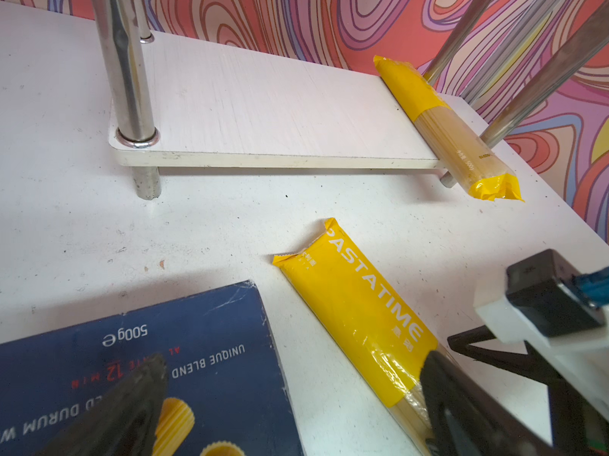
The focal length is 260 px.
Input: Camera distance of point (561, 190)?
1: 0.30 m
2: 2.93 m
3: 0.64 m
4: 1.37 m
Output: 3: 0.64 m
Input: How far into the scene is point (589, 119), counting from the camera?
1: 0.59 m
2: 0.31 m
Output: 1: 0.59 m
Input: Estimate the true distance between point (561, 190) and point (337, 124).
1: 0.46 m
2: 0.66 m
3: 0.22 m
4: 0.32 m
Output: 2: 0.66 m
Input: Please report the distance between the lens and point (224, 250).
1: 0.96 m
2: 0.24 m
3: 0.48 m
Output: 2: 0.24 m
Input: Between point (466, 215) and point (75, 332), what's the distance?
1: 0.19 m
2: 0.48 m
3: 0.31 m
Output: 2: 0.48 m
